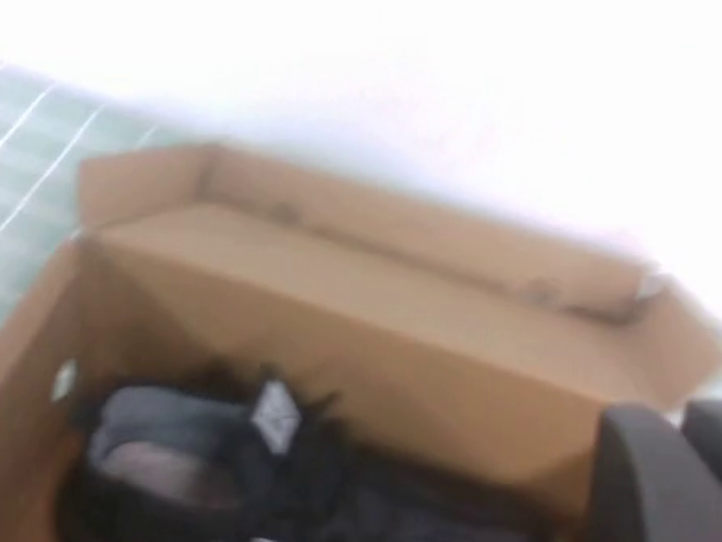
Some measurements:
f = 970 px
Q1. Estimate the camera's range to the sneaker near (x=294, y=512).
A1. 0.581 meters.

Q2. Give the depth of point (x=32, y=199) relative to the camera.
A2. I'd say 0.737 meters.

Q3. In this image, is point (x=259, y=480) over 0.94 meters away from the camera? (yes/no)
A3. No.

Q4. Depth to point (x=356, y=419), please.
A4. Approximately 0.648 meters.

Q5. Point (x=196, y=457) — depth?
A5. 0.612 meters or so.

Q6. What's the length of the vector from the sneaker near (x=294, y=512) to point (x=379, y=493)?
A6. approx 0.061 meters

